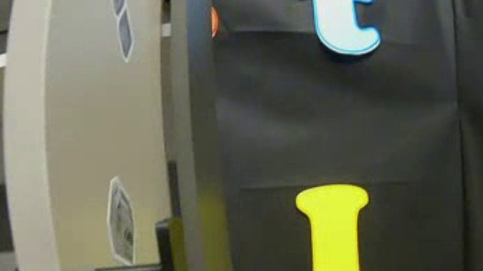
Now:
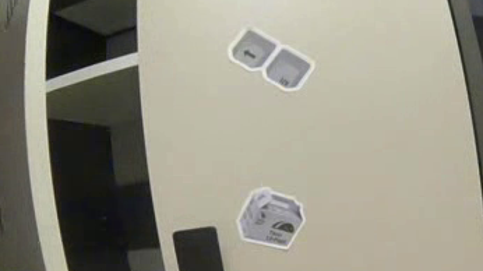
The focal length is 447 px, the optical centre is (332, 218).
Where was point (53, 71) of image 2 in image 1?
out of view
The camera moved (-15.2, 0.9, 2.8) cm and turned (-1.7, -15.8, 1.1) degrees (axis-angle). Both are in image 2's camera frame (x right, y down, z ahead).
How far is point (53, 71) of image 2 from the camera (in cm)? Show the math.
In image 1: out of view, so can't triangulate
Depth ≈ 50.0 cm
